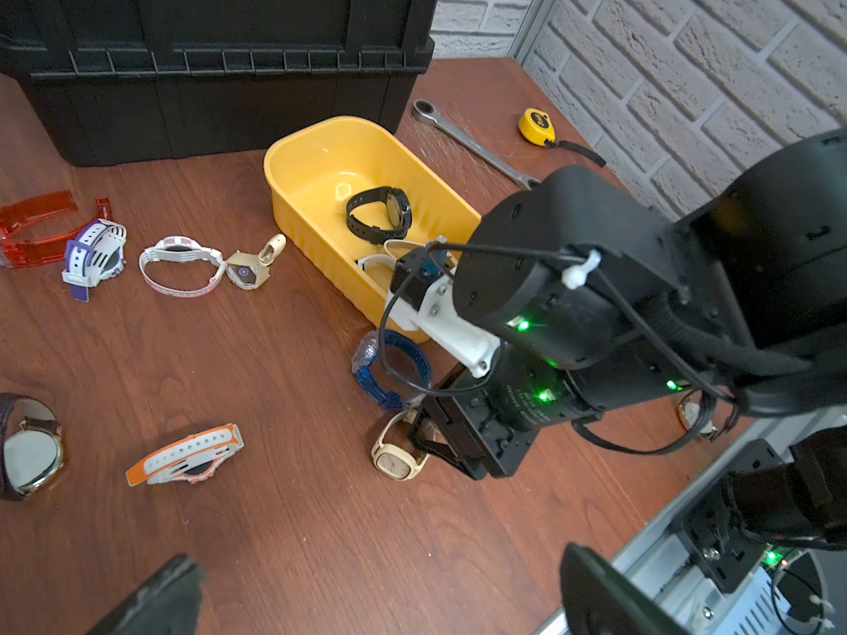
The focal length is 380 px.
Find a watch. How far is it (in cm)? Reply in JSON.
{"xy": [399, 212], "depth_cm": 42.9}
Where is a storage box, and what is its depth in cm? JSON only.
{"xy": [150, 77], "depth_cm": 33.8}
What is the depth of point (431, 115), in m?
0.561
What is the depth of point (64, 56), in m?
0.300
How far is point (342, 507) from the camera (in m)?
0.310
